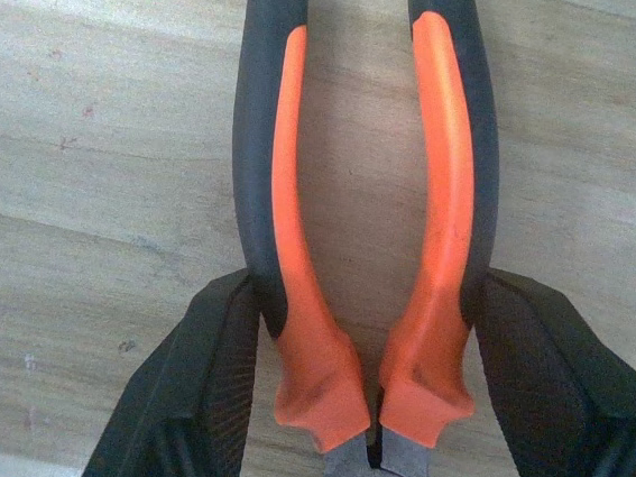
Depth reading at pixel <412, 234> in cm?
approx. 10.4 cm

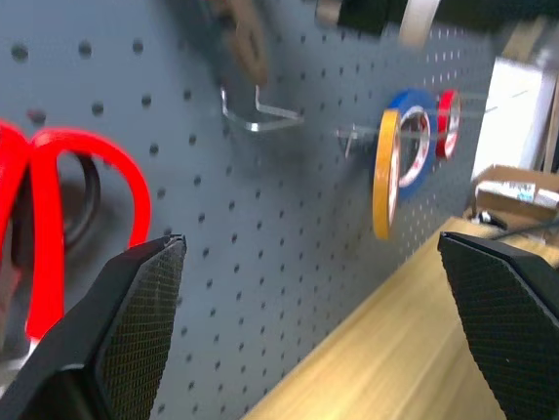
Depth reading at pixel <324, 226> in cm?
approx. 33.4 cm

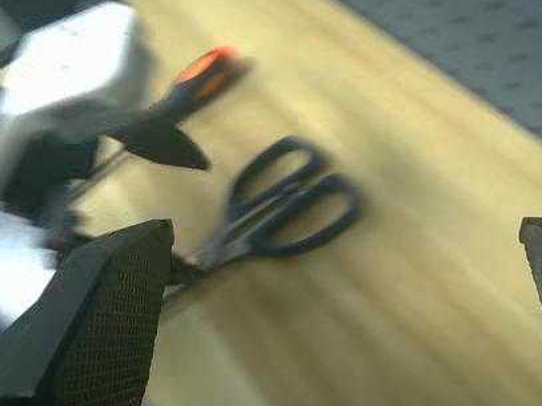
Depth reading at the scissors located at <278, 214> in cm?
approx. 34.5 cm

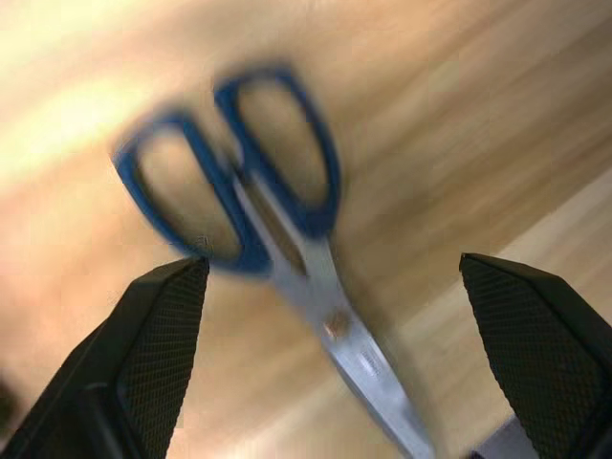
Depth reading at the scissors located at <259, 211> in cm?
approx. 15.5 cm

